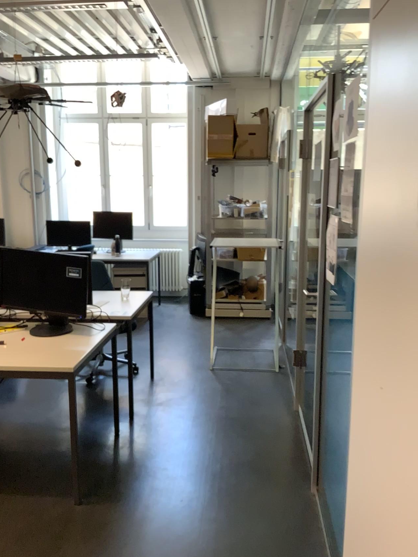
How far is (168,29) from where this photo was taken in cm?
420

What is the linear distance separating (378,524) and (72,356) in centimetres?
167

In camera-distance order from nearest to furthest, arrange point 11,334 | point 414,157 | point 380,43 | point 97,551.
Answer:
point 414,157
point 380,43
point 97,551
point 11,334

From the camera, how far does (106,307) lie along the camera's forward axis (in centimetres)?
375

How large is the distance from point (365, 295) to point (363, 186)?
1.17ft

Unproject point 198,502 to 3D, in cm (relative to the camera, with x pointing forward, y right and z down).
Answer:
(267, -5, 113)

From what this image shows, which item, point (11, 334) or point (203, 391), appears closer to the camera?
point (11, 334)

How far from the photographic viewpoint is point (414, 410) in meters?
1.15

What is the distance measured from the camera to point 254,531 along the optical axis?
8.01 ft

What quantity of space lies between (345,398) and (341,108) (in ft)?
4.11

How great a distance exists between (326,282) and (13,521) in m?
1.86

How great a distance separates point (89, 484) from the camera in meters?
2.80

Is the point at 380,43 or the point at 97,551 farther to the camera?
the point at 97,551

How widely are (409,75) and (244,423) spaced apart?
278 cm

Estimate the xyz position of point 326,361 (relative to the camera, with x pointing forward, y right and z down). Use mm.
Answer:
(2531, 562, 399)

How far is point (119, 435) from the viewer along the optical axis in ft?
10.9

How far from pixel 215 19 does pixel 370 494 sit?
3625mm

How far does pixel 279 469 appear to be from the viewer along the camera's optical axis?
117 inches

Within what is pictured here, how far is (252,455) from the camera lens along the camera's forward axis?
10.3 ft

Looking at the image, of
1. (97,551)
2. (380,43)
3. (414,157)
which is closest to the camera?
(414,157)

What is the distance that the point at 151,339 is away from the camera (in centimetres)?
432

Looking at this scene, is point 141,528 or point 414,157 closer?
point 414,157

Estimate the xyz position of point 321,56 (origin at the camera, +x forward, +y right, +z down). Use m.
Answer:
(4.60, 0.98, -1.94)
